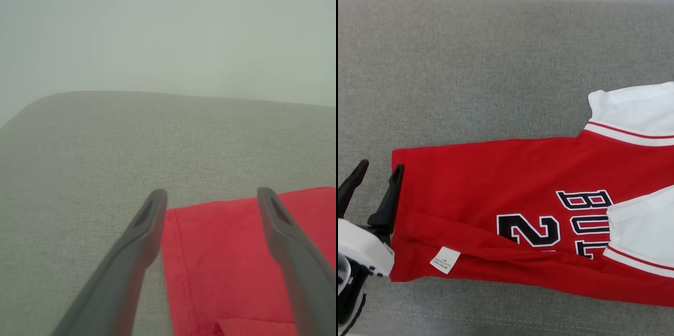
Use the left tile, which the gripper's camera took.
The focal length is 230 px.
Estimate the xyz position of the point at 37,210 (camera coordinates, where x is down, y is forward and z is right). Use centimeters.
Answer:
(4.0, 23.4, -11.8)

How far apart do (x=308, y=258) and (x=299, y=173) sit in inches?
8.67

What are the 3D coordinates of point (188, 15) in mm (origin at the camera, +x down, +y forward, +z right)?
(-325, 495, 42)

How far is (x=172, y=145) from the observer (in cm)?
29.4

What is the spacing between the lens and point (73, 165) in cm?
27.5

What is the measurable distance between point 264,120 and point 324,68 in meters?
0.335

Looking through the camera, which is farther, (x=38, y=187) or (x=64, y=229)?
(x=38, y=187)

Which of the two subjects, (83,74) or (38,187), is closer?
(38,187)

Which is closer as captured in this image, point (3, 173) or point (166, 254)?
point (166, 254)

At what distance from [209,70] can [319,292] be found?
58.3 centimetres

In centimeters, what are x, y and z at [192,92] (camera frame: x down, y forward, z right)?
(-19.7, 60.6, 6.5)

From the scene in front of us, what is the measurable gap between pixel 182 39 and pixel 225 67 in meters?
0.116

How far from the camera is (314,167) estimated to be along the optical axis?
0.254m

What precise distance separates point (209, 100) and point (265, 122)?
0.104 meters

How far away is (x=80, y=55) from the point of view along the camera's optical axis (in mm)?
593

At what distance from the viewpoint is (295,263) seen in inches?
2.42

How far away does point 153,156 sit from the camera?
0.917ft

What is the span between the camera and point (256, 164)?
26.3cm

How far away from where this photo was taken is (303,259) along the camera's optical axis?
0.198 feet

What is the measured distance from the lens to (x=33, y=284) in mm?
185

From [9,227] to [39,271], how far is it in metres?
0.057

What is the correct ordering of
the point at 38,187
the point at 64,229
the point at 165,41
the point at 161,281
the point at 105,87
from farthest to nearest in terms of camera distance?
1. the point at 105,87
2. the point at 165,41
3. the point at 38,187
4. the point at 64,229
5. the point at 161,281

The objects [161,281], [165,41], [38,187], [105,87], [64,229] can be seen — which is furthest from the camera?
[105,87]
